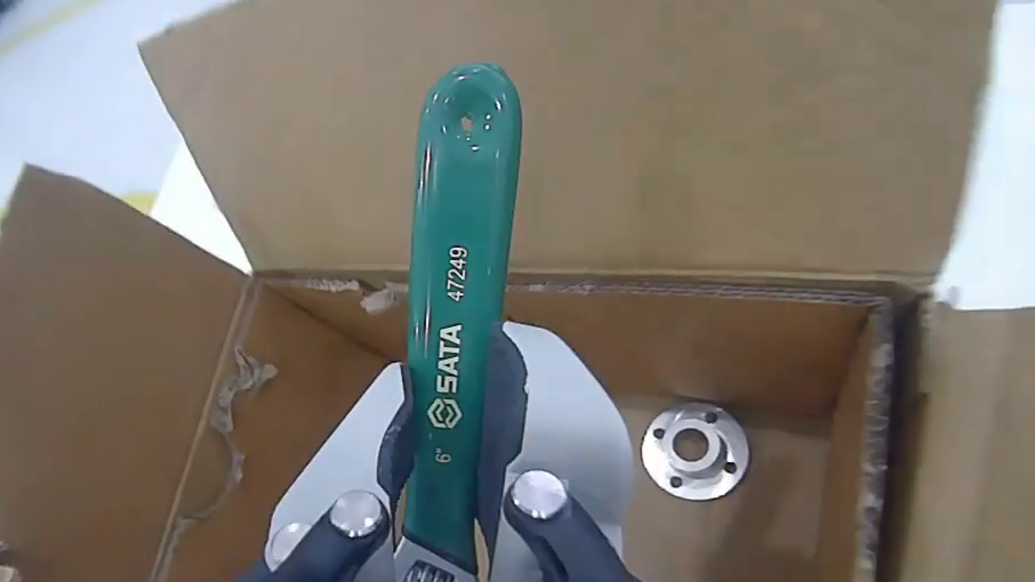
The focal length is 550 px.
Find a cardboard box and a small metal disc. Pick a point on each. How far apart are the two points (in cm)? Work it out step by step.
Cardboard box: at (657, 78), depth ≈ 15.9 cm
Small metal disc: at (695, 452), depth ≈ 31.5 cm
Difference across the image ≈ 15.5 cm
Depth difference = 31.5 − 15.9 = 15.6 cm
Distance = √(difference across the image² + depth difference²) = √(15.5² + 15.6²) = 22.0 cm
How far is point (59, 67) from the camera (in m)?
2.822
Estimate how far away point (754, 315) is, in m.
0.198
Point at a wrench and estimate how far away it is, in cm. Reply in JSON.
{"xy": [465, 249], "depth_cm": 12.3}
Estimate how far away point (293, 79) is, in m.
0.214
